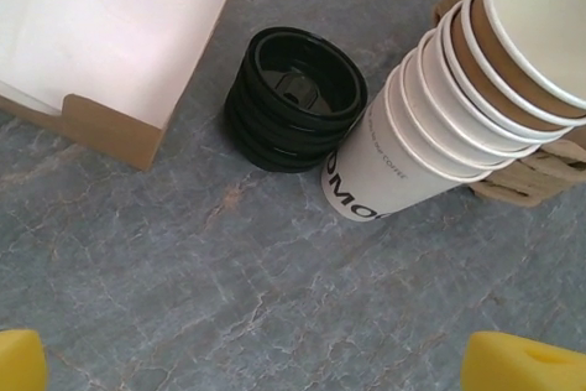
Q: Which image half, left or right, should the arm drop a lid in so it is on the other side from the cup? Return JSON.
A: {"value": "left"}
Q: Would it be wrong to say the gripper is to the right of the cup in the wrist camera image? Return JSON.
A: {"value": "yes"}
